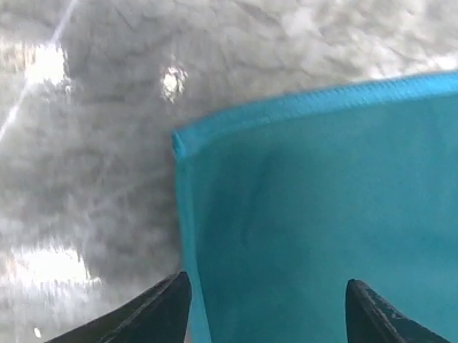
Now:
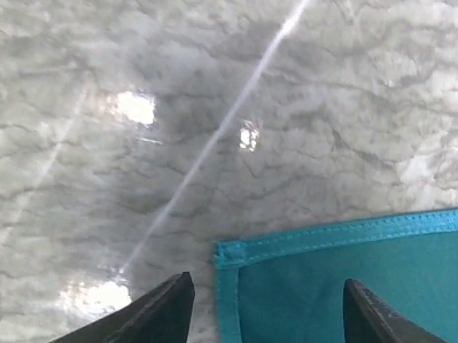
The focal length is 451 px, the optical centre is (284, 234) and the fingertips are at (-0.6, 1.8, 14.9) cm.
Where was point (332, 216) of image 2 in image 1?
[220, 73]
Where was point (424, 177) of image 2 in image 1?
[310, 31]
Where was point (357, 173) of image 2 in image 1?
[241, 27]
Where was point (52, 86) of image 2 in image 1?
out of view
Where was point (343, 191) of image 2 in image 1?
[229, 45]
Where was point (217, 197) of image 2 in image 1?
[94, 54]
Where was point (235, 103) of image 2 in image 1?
out of view
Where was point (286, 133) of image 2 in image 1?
out of view
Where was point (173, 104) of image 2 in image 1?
out of view
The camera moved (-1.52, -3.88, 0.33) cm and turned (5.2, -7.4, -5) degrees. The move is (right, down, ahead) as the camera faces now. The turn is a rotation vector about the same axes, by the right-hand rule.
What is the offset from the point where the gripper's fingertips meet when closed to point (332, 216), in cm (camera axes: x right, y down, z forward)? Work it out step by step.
Same point in image 1: (220, 73)
Lens distortion: small
Corrected for the turn = (220, 73) rotated by (-5.2, 7.4, 5) degrees = (292, 117)
Parallax in y = 117 - 216 = -99 px
Pixels from centre = 117 - 234 = -117 px
Depth = (focal length * move down - pixels from centre * move ahead) / parallax = (451 * (-3.88) - (-117) * 0.33) / (-99) = (-1749.88 - (-38.61)) / (-99) = -1711.27 / (-99) = 17.3 cm
Right of the camera = (x - centre x) * depth / focal length = (332 - 284) * 17.3 / 451 = 1.8 cm
Down from the camera = (y - centre y) * depth / focal length = (216 - 234) * 17.3 / 451 = -0.7 cm
From the fingertips = (right, down, depth) - fingertips = (1.8, -0.7, 17.3) - (-0.6, 1.8, 14.9) = (2.4, -2.5, 2.4) cm
Between the fingers? no
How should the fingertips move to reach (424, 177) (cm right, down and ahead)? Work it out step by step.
Same point in image 1: (310, 31)
Lens distortion: small
Corrected for the turn = (310, 31) rotated by (-5.2, 7.4, 5) degrees = (383, 81)
Parallax in y = 81 - 177 = -96 px
Pixels from centre = 81 - 234 = -153 px
Depth = (focal length * move down - pixels from centre * move ahead) / parallax = (451 * (-3.88) - (-153) * 0.33) / (-96) = (-1749.88 - (-50.49)) / (-96) = -1699.39 / (-96) = 17.7 cm
Right of the camera = (x - centre x) * depth / focal length = (424 - 284) * 17.7 / 451 = 5.5 cm
Down from the camera = (y - centre y) * depth / focal length = (177 - 234) * 17.7 / 451 = -2.2 cm
From the fingertips = (right, down, depth) - fingertips = (5.5, -2.2, 17.7) - (-0.6, 1.8, 14.9) = (6.1, -4.0, 2.8) cm
Between the fingers? no
